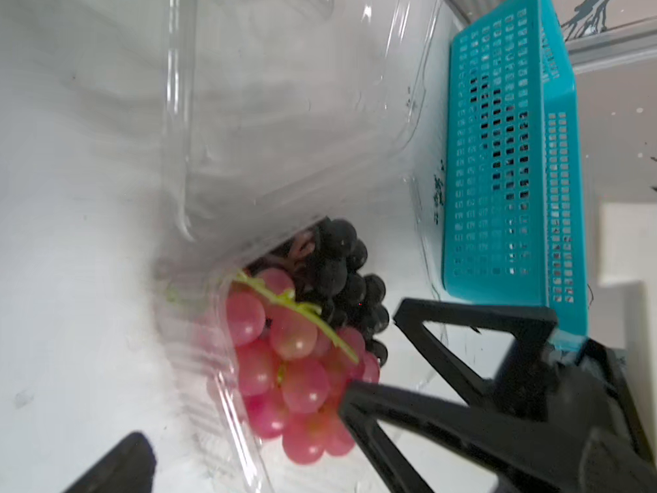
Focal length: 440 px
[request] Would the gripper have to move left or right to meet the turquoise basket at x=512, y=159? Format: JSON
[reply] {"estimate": "right"}
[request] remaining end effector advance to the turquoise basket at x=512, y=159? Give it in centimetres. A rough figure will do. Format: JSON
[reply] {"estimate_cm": 32}
